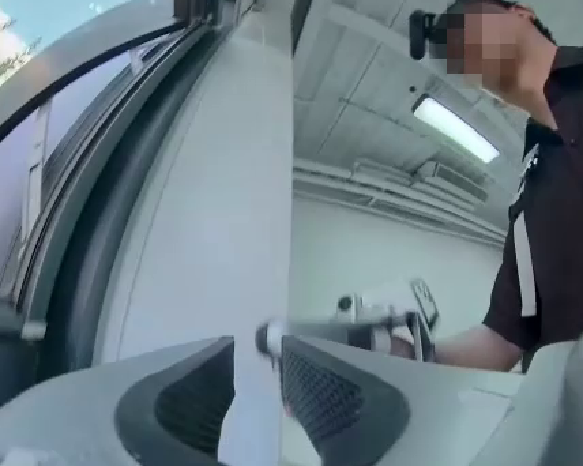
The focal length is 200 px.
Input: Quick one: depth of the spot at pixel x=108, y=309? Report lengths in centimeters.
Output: around 17.1 centimeters
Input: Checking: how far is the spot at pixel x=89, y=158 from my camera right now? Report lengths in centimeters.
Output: around 15.6 centimeters
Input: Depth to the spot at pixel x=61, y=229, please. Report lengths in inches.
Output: around 5.0 inches
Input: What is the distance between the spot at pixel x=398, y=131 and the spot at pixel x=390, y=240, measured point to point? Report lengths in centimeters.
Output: around 118.4 centimeters
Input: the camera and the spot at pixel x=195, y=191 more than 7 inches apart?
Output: yes
